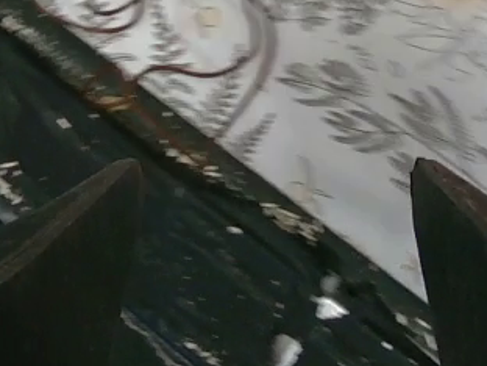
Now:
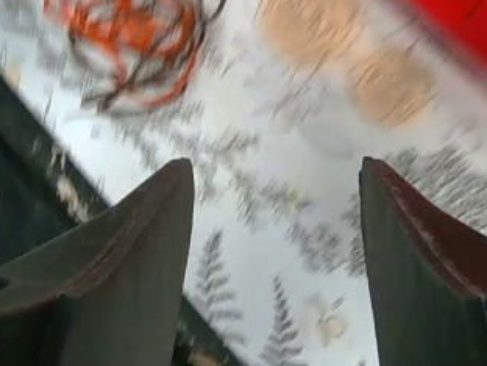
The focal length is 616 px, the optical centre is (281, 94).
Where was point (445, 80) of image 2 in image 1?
out of view
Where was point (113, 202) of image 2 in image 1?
out of view
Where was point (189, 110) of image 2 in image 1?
out of view
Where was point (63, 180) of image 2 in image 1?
out of view
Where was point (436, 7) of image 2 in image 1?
out of view
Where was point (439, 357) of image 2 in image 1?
on the gripper
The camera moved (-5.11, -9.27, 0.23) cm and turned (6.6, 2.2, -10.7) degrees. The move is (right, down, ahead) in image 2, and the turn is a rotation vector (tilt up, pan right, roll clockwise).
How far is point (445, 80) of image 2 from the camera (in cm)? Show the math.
In image 1: out of view, so can't triangulate
Depth ≈ 21.7 cm
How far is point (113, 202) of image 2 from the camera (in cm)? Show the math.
In image 1: out of view, so can't triangulate
Depth ≈ 25.4 cm
